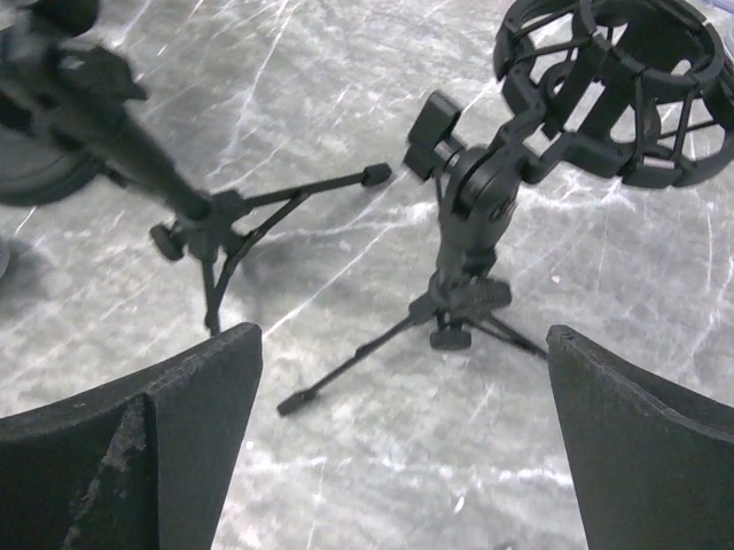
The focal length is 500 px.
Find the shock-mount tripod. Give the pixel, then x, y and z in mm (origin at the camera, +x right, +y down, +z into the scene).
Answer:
[465, 229], at (30, -14, 148)

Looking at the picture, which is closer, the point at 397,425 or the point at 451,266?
the point at 451,266

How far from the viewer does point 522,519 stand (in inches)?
11.14

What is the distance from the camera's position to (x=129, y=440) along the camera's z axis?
0.088 metres

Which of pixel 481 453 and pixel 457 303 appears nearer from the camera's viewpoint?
pixel 457 303

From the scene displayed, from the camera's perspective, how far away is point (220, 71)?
0.381 meters

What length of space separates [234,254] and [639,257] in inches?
10.47

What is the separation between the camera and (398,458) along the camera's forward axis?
0.978 ft

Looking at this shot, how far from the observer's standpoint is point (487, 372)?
1.008 feet

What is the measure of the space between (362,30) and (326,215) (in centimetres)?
15.5

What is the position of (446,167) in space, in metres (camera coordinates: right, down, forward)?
(0.023, -0.030, 0.139)

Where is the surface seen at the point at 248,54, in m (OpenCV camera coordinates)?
(-0.088, -0.166, 0.384)

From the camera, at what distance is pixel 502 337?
31.0 centimetres

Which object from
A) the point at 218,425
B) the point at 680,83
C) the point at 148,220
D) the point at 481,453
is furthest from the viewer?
the point at 148,220

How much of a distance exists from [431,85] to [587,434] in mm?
314

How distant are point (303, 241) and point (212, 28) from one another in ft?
0.624

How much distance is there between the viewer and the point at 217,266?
1.100ft

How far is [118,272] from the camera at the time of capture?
344mm
